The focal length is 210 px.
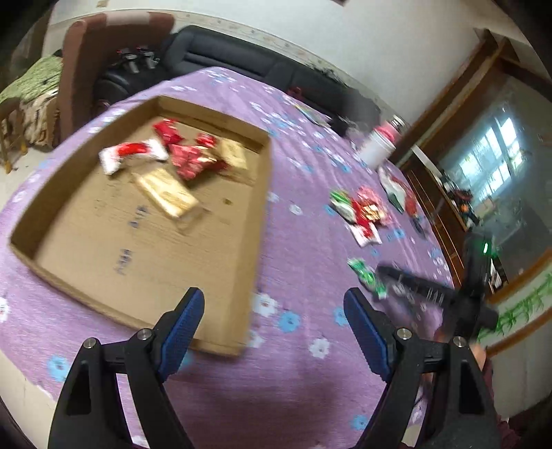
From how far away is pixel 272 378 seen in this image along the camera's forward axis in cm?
14.6

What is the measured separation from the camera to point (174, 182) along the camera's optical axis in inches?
7.87

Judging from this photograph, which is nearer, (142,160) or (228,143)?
(142,160)

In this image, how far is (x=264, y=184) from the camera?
9.49 inches

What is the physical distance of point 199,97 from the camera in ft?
1.176

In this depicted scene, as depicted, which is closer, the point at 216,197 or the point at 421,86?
the point at 216,197

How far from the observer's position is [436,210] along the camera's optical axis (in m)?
0.477

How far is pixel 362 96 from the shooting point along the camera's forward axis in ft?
4.602

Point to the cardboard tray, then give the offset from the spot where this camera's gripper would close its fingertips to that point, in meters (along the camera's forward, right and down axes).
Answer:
(260, 206), offset (0.087, -0.014, -0.061)

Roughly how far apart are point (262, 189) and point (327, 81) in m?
1.571

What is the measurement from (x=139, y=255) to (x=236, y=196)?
0.134 m

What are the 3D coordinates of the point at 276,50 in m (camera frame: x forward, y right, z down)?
(1.217, 0.016, -1.426)

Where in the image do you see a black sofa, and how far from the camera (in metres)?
[241,59], 1.114 metres

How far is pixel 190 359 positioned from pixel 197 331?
0.93 inches

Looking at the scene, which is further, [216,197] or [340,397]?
[216,197]

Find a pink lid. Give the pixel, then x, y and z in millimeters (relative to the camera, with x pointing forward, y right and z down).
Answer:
(389, 132), at (587, 391, -339)

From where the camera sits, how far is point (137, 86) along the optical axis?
80.6 cm

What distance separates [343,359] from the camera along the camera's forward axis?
0.188 meters

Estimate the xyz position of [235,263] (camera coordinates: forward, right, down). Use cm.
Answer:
(19.8, -3.7, 2.9)

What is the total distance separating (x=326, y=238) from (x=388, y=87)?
191.3cm
